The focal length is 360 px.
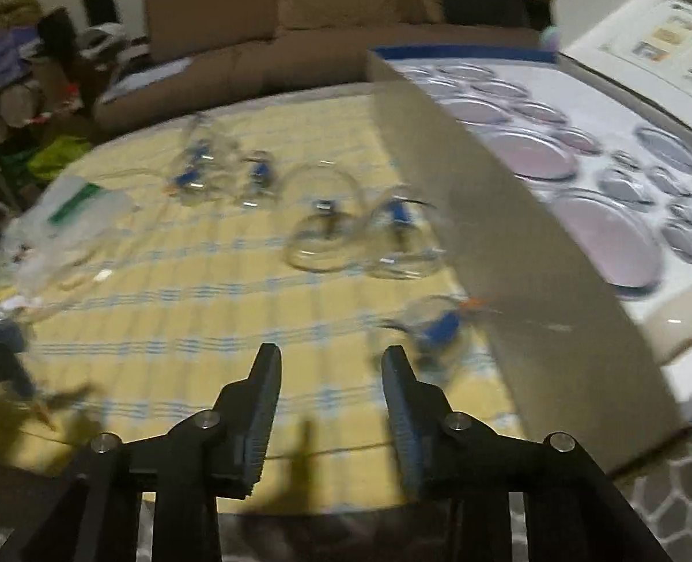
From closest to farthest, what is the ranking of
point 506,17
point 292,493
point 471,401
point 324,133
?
point 292,493
point 471,401
point 324,133
point 506,17

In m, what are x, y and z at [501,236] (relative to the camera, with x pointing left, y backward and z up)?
(-0.076, -0.161, 0.021)

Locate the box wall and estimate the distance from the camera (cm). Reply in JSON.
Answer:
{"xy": [541, 281], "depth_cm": 13.2}

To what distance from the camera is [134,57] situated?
1.166 metres

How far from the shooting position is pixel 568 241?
0.108 metres

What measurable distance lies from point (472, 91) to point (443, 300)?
0.197 m

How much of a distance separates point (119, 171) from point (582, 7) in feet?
2.306

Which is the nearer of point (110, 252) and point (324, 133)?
point (110, 252)

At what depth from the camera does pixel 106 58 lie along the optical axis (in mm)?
901

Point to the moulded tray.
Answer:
[656,200]

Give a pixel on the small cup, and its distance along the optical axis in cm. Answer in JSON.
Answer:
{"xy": [426, 333], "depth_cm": 21.0}

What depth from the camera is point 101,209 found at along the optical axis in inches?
13.17

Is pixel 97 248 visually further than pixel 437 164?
Yes

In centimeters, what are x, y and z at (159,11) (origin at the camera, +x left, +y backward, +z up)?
(83.4, -108.7, 121.1)

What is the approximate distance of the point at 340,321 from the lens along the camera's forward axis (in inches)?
8.79

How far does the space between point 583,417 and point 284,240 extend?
24.0cm

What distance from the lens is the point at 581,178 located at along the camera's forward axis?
0.559 feet

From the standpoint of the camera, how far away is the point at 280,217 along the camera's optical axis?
0.990 ft

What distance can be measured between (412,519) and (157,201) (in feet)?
1.230

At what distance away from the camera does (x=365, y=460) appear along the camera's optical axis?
161 millimetres
